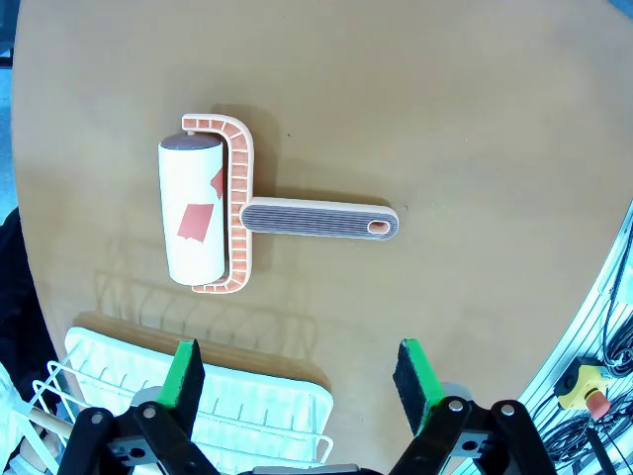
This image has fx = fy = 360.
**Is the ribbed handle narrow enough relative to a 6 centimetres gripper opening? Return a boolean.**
true

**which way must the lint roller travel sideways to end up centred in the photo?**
right

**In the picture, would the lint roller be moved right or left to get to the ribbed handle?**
right

